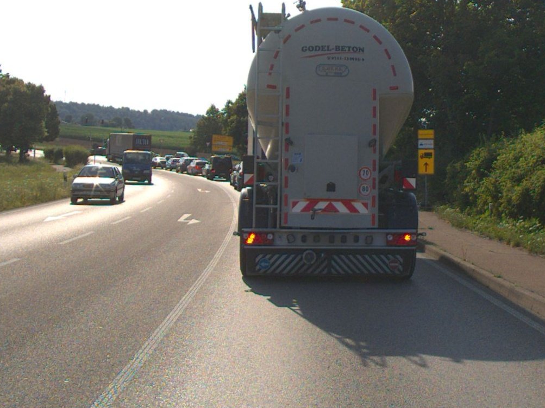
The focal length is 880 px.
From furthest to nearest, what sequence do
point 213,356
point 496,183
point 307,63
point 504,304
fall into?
point 496,183
point 307,63
point 504,304
point 213,356

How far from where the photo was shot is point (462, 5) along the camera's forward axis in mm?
33244

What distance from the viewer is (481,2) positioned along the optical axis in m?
34.3

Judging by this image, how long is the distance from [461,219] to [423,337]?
1545 cm

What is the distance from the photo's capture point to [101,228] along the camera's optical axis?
22.0 metres

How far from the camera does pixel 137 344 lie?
309 inches

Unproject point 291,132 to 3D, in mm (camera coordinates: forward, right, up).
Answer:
(12200, 266, 948)

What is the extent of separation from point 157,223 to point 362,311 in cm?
1491

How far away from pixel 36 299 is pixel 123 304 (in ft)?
3.61

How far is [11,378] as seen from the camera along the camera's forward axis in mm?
6612

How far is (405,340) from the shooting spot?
799cm

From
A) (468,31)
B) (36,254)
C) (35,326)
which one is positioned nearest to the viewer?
(35,326)

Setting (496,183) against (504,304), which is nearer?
(504,304)

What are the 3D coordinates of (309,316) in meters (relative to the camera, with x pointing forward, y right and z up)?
(9.34, 0.40, -1.13)

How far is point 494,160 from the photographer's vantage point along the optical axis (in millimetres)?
25283

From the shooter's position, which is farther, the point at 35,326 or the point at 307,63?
the point at 307,63

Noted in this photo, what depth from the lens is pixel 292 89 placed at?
12195 mm

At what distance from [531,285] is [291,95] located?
408 cm

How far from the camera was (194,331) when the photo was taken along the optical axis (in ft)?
27.5

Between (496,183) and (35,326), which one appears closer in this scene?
(35,326)

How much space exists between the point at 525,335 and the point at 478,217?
15.8 m

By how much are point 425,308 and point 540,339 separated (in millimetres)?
1968

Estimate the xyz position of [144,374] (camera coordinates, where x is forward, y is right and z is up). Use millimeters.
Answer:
(6849, -971, -1236)
